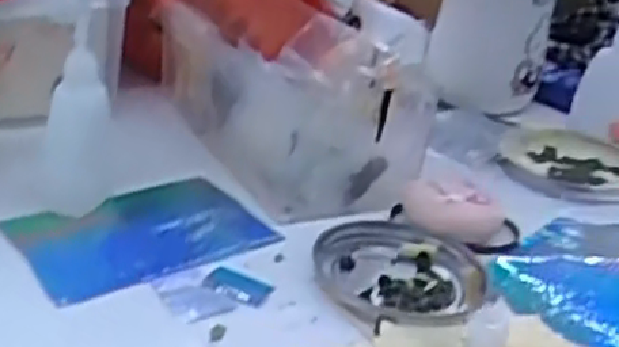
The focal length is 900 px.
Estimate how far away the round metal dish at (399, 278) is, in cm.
42.1
